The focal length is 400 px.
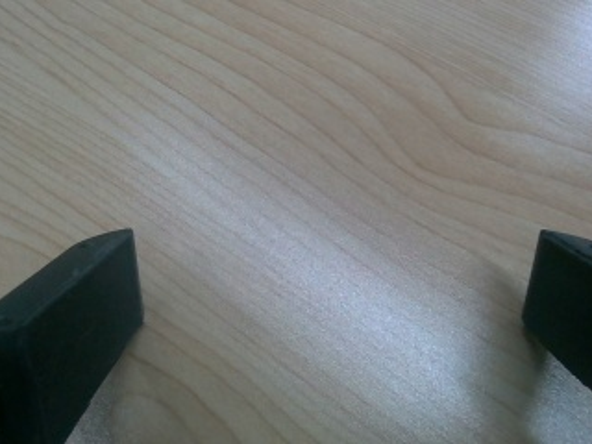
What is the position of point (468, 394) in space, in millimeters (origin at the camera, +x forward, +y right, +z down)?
(90, 39, 39)

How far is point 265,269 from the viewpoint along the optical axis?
10.3 centimetres

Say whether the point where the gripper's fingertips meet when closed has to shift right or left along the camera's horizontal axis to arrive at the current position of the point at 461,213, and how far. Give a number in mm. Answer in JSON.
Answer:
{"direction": "right", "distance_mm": 37}

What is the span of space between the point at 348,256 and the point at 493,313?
0.038m

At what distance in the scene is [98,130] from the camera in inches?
4.88

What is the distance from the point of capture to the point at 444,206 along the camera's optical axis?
0.112 metres

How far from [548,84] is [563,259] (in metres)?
0.084

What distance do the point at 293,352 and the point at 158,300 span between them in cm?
3.6

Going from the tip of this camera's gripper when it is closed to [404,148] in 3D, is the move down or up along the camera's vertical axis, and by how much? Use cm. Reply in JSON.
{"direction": "up", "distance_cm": 2.8}

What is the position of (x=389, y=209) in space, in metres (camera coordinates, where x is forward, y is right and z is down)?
(0.111, 0.026, -0.003)

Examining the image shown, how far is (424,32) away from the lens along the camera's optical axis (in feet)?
0.470

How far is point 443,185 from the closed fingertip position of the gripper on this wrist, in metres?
0.037

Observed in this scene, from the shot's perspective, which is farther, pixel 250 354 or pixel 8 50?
pixel 8 50

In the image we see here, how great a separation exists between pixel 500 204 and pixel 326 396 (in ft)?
0.231

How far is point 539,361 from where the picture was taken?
9.4cm

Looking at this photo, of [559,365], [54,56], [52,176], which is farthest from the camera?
[54,56]

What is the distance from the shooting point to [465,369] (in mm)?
93

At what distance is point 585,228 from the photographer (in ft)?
0.358

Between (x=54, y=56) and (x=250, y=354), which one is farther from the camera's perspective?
(x=54, y=56)

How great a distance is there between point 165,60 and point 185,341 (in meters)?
0.096

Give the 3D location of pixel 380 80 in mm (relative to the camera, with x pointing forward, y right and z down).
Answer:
(133, 28, -47)

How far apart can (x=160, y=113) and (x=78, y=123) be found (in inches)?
1.00

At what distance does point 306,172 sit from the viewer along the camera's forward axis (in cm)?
11.6

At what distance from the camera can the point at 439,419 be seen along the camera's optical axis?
88mm

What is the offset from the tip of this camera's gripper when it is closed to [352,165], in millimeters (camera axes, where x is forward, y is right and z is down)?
(5, 8, -23)

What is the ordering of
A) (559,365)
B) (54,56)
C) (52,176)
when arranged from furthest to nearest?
(54,56) → (52,176) → (559,365)

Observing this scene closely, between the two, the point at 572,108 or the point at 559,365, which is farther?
the point at 572,108
